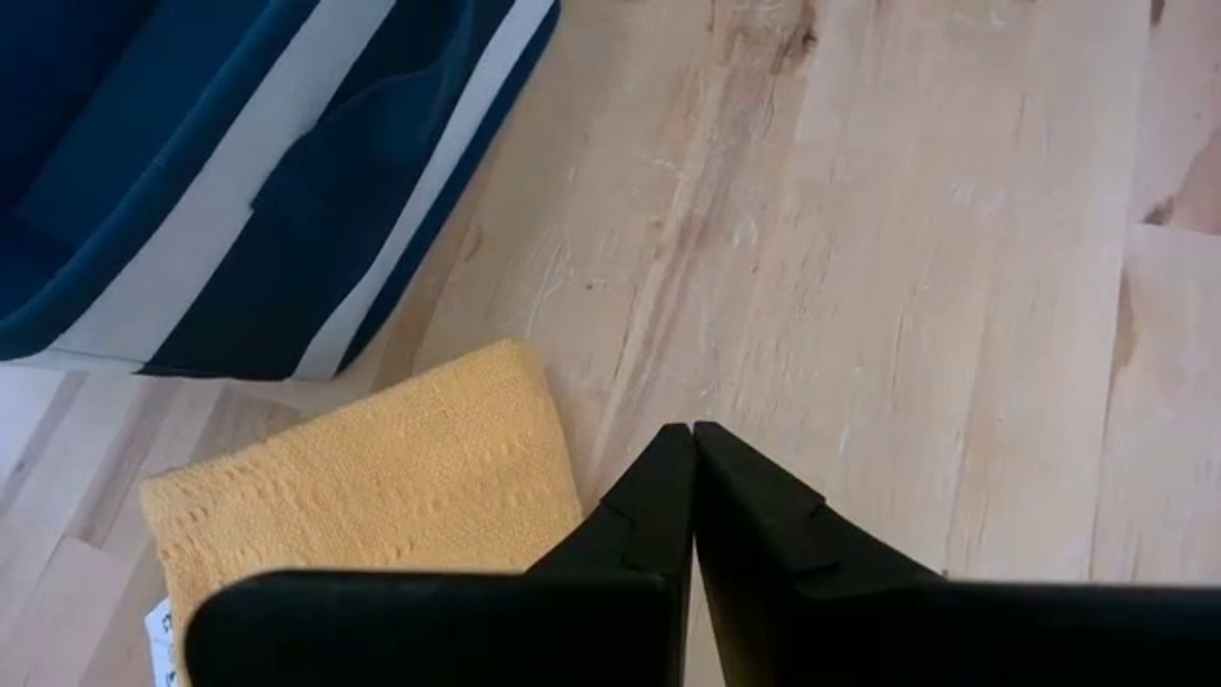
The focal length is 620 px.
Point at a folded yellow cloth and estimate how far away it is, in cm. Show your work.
Location: (363, 476)
Edges: (165, 575), (563, 438)
Size in pixels = √((563 − 165)² + (575 − 438)²) = 421 px
Actual size ≈ 14.2 cm
Depth = focal length × actual size / size in pixels = 620 × 14.2 / 421 = 20.9 cm
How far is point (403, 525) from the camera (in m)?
0.210
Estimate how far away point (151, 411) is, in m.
0.282
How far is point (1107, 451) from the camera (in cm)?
21.5
